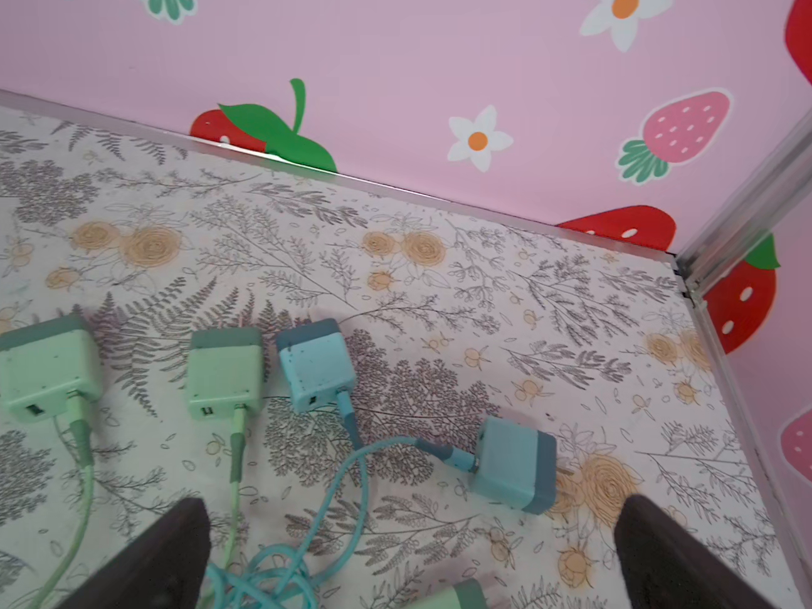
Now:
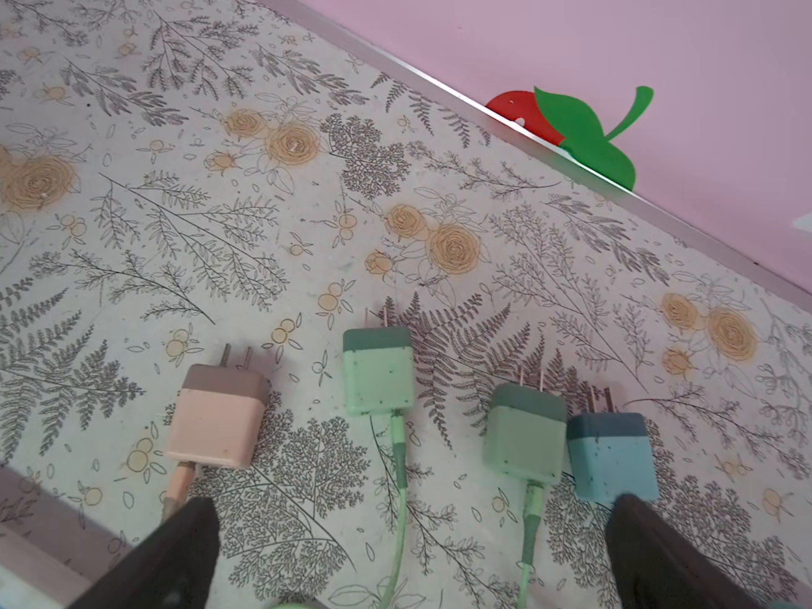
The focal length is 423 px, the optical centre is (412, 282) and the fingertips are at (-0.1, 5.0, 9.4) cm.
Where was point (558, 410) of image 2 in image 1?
[250, 337]
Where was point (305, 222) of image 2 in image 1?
out of view
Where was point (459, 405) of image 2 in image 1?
[164, 375]
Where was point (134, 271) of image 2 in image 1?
out of view
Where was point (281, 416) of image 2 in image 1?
out of view
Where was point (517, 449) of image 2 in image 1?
[209, 381]
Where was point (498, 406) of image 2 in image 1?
[189, 353]
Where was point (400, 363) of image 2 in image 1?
[68, 345]
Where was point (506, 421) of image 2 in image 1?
[196, 361]
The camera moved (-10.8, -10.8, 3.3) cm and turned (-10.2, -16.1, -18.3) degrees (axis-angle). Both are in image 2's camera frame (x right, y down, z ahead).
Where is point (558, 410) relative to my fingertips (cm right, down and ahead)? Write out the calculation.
In image 1: (250, 337)
Lens distortion: small
Corrected for the turn = (250, 337) rotated by (10.2, 16.1, 18.3) degrees = (378, 229)
Shift in y = 229 - 410 = -181 px
Pixels from centre = 229 - 282 = -53 px
Depth = (focal length * move down - pixels from centre * move ahead) / shift = (423 * (-10.8) - (-53) * 3.3) / (-181) = (-4568.4 - (-174.9)) / (-181) = -4393.5 / (-181) = 24.3 cm
Right of the camera ≈ 8.4 cm
Down from the camera ≈ 6.9 cm
Offset = (right, down, depth) - fingertips = (8.4, 6.9, 24.3) - (-0.1, 5.0, 9.4) = (8.5, 1.9, 14.9) cm
Would closing now pinch that exact spot? no
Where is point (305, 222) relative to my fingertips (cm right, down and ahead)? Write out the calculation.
In image 1: out of view, so can't triangulate
Estimated depth ≈ 30.5 cm
Right of the camera ≈ -7.7 cm
Down from the camera ≈ -4.1 cm
Offset = (right, down, depth) - fingertips = (-7.7, -4.1, 30.5) - (-0.1, 5.0, 9.4) = (-7.6, -9.1, 21.1) cm
Would closing now pinch that exact spot? no
